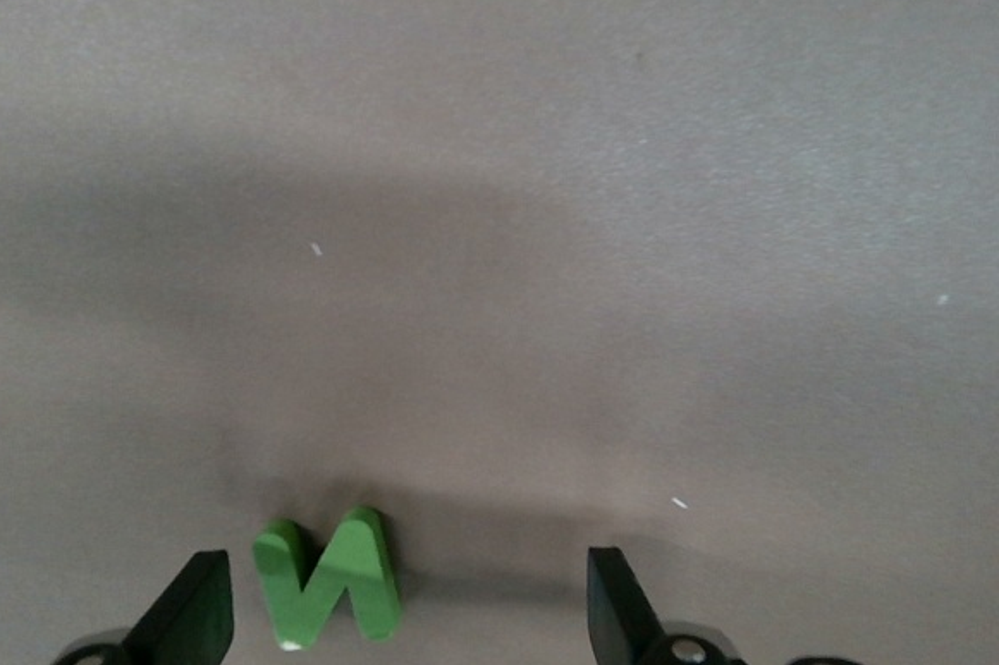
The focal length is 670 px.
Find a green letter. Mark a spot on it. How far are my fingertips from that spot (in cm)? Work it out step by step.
Where the fingertips would meet: pixel (408, 566), depth ≈ 16.4 cm
Green letter: pixel (355, 562), depth ≈ 15.5 cm
Ahead = object depth - fingertip depth = 15.5 - 16.4 = -0.9 cm
Right of the fingertips ≈ -1.2 cm
Down from the fingertips ≈ -0.4 cm
Straight-line distance = √(ahead² + right² + down²) = √((-0.9)² + (-1.2)² + (-0.4)²) = 1.6 cm
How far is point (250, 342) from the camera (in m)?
0.15
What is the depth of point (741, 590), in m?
0.16
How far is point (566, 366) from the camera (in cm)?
15.1
